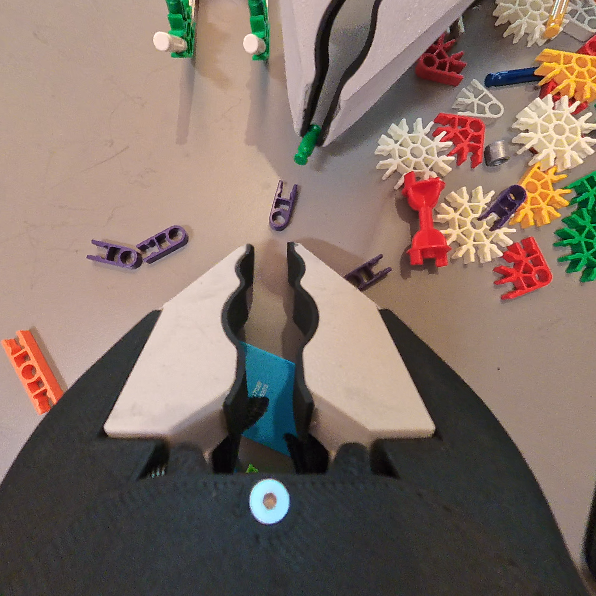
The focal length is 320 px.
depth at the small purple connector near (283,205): 0.157 m
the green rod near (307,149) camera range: 0.130 m
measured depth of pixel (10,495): 0.051 m
